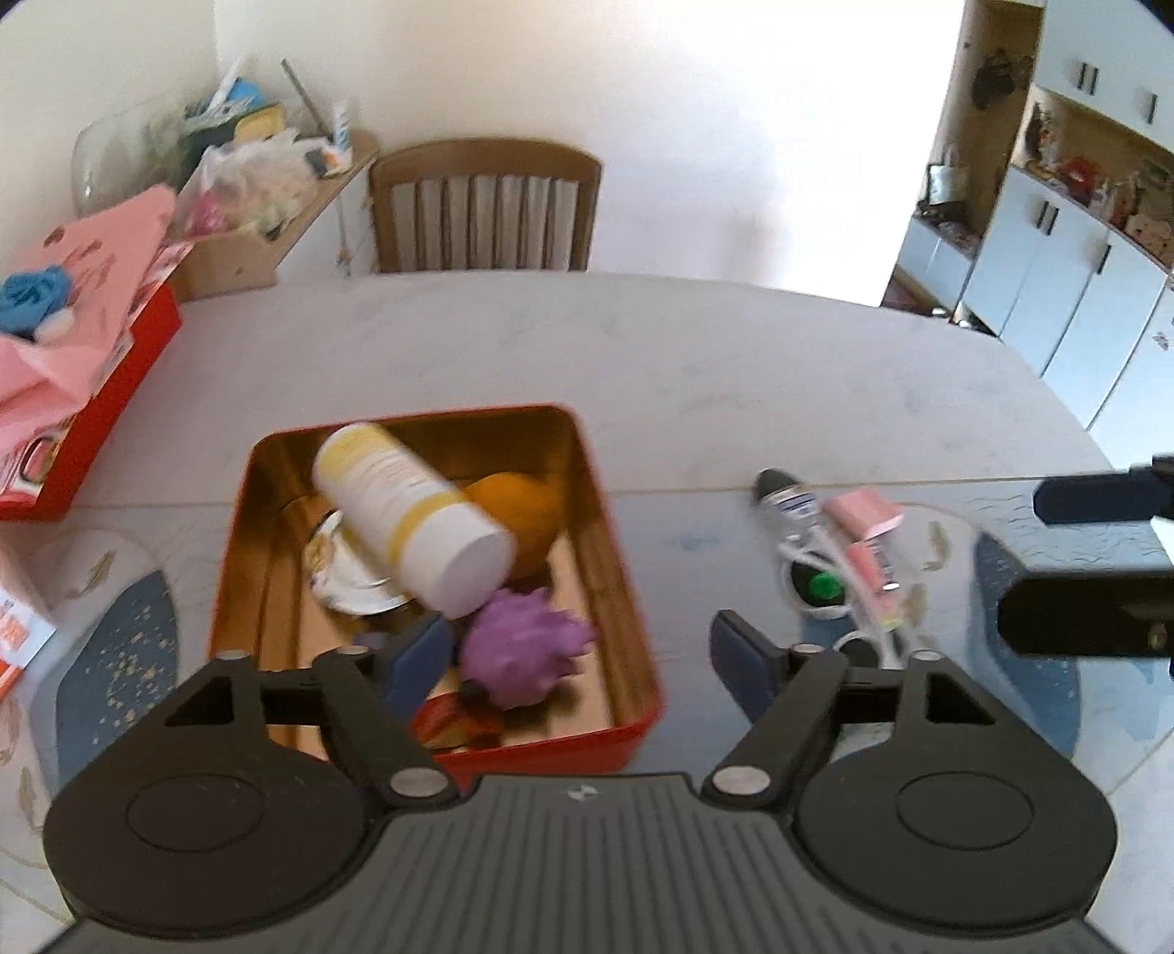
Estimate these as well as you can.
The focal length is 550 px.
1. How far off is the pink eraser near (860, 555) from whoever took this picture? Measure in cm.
30.6cm
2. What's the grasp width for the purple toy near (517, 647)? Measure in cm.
4.3cm
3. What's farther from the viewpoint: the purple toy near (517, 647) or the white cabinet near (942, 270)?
the white cabinet
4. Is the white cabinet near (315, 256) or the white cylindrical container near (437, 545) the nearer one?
the white cylindrical container
